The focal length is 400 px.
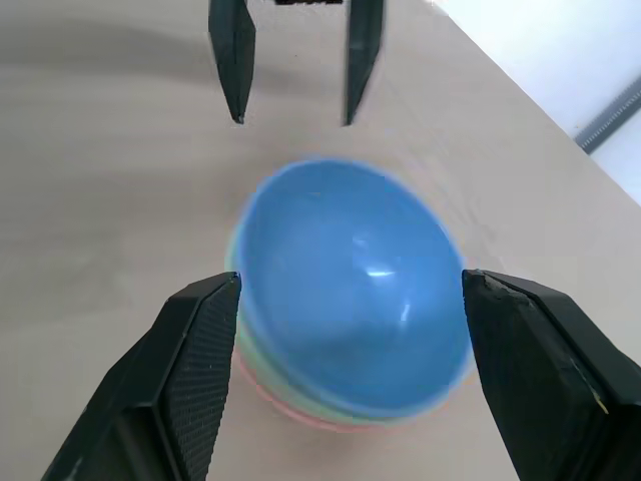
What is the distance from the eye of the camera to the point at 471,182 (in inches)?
17.98

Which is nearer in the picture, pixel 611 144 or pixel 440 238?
pixel 440 238

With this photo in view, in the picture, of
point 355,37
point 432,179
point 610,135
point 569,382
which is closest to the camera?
point 569,382

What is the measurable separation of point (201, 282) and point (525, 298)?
69mm

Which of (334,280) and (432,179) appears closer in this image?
(334,280)

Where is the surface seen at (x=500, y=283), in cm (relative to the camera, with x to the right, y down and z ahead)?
(4.0, 1.0, 8.6)

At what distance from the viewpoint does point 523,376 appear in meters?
0.072

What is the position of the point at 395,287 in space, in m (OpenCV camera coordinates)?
(0.045, 0.027, 0.226)

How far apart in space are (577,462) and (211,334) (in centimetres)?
6.7

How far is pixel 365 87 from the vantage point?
0.564ft

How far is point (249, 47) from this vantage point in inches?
7.24

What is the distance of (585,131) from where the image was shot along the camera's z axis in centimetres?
81.3

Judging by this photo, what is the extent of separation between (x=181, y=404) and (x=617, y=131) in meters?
0.966

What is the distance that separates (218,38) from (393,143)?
299 millimetres

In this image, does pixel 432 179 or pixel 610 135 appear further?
pixel 610 135

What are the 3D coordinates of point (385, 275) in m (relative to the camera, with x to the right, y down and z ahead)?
(0.040, 0.021, 0.228)

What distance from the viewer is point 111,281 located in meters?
0.234

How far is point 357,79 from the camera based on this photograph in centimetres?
16.9

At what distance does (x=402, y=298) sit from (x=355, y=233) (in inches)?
1.78

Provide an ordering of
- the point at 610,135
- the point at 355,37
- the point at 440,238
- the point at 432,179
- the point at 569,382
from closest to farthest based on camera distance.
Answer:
the point at 569,382 → the point at 355,37 → the point at 440,238 → the point at 432,179 → the point at 610,135

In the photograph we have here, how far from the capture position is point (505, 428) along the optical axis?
7.8cm

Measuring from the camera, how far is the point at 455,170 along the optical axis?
45.8 cm

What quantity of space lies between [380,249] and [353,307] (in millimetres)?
38
